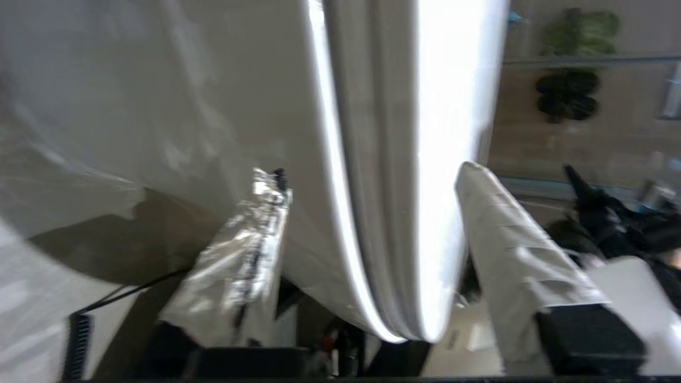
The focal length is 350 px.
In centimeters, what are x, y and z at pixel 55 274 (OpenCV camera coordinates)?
(-35.9, 9.9, 43.0)

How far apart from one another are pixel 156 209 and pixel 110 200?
0.230 feet

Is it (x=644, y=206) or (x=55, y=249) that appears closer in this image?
(x=55, y=249)

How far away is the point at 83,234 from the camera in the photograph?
1.519ft

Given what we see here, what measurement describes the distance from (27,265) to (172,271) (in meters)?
0.194

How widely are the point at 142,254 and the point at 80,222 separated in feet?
0.327

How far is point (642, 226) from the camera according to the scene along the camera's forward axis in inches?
24.55

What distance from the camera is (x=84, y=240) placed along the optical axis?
46.4 cm

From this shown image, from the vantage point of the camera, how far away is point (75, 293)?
1.474 feet

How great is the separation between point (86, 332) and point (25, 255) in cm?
12.9

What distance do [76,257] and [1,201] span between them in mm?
103

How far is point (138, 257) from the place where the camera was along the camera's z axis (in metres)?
0.525

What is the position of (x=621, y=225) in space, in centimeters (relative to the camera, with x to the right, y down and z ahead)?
(51.1, 5.5, 62.9)

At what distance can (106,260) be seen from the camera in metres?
0.485

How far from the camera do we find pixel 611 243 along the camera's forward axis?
2.081 ft

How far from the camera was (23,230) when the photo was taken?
407mm

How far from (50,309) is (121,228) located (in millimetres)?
128

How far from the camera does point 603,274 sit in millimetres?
389

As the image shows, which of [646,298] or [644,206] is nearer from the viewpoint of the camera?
[646,298]

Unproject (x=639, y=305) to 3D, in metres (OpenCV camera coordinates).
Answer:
(0.279, 0.104, 0.323)
